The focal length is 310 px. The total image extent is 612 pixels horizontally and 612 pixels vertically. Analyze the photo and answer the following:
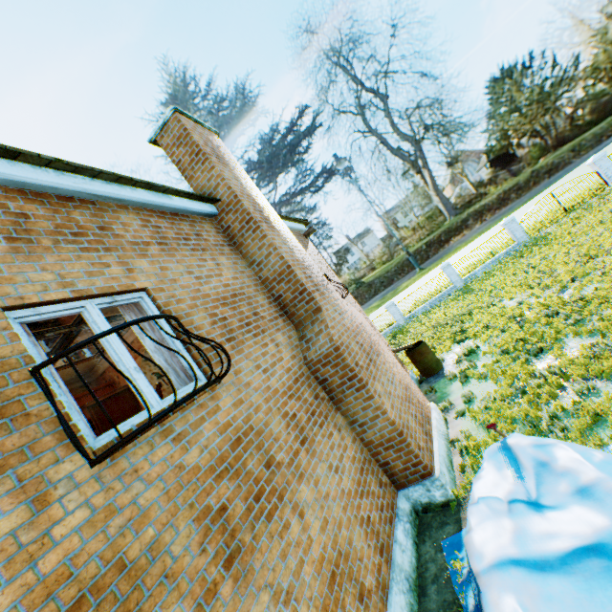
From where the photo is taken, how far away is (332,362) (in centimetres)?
661

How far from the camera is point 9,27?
162 feet

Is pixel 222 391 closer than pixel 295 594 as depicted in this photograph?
No

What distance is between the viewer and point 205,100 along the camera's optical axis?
65.9 m

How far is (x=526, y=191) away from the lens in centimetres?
6141

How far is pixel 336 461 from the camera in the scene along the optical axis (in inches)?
224

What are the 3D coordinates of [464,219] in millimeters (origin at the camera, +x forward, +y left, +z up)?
(70000, -36203, 19797)

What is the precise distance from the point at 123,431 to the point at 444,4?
245ft

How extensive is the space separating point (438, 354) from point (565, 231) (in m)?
12.3

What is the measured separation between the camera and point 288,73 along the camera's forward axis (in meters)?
63.2

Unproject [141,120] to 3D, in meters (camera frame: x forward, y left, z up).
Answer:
(64.88, 34.97, 39.43)

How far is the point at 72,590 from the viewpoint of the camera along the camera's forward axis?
7.54ft

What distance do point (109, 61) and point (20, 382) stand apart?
7933 centimetres

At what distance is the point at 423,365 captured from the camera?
41.3ft

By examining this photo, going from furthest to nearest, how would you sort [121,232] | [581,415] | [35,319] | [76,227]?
[581,415]
[121,232]
[76,227]
[35,319]

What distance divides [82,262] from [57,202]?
3.65 ft

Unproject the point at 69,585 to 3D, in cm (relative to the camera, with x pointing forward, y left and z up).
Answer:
(230, 178, -210)

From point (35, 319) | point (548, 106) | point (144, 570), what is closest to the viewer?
point (144, 570)

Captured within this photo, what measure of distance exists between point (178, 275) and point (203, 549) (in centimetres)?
399

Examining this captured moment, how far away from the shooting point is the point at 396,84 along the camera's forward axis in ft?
202

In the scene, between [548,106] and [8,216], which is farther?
[548,106]

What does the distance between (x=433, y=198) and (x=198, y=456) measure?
7905 centimetres

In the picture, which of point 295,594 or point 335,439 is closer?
point 295,594
